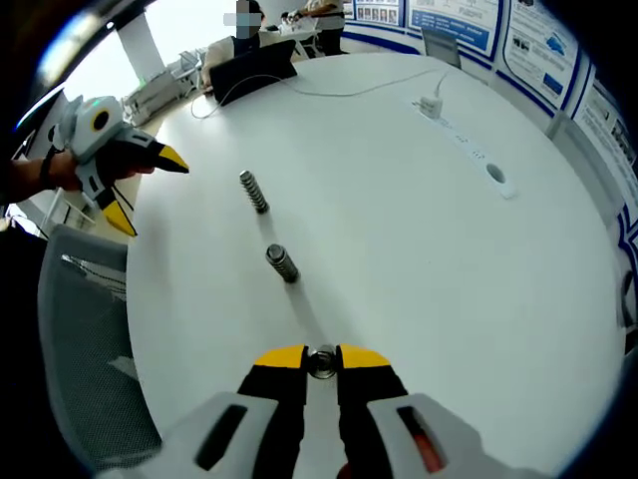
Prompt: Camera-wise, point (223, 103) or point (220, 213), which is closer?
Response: Point (220, 213).

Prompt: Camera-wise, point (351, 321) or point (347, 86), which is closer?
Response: Point (351, 321).

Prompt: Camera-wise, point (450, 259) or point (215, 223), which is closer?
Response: Point (450, 259).

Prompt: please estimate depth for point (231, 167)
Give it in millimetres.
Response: 273 mm.

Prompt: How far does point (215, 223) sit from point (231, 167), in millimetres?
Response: 98 mm.

